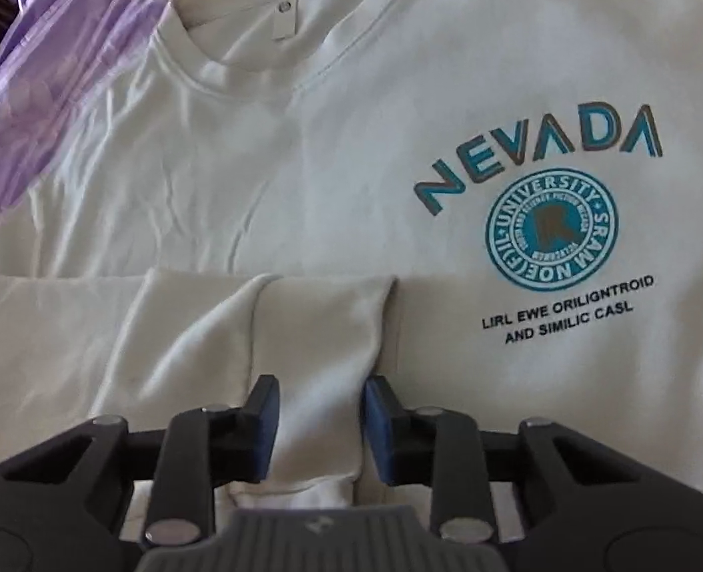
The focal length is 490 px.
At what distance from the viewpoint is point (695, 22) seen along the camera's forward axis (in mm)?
148

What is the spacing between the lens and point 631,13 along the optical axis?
6.39 inches

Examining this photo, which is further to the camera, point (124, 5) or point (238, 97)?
point (124, 5)

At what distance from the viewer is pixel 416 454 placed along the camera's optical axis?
0.307 feet

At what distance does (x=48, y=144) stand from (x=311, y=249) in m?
0.301

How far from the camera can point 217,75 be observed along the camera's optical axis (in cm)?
26.5

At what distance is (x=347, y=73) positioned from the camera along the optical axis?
0.738ft

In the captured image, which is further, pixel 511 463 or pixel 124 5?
pixel 124 5

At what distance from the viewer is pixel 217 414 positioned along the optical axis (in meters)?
0.095

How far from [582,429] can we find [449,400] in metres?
0.045

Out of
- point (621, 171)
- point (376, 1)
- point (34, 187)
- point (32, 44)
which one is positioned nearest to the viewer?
point (621, 171)

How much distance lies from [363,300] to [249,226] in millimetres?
88

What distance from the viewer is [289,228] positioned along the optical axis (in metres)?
0.216

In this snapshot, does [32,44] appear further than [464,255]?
Yes

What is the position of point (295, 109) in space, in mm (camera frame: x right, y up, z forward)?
(-27, 87, 235)

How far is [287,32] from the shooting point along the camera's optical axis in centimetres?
25.1

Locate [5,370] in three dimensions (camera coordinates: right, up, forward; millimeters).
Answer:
(-233, -60, 278)

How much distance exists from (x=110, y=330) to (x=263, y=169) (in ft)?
0.397

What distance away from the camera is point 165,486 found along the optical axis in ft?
0.220

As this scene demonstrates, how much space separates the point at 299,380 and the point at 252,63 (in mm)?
188

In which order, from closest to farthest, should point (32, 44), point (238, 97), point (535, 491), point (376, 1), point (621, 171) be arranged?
point (535, 491), point (621, 171), point (376, 1), point (238, 97), point (32, 44)

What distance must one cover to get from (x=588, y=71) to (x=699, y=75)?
47 millimetres

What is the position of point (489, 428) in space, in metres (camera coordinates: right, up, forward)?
(0.043, -0.044, 0.146)
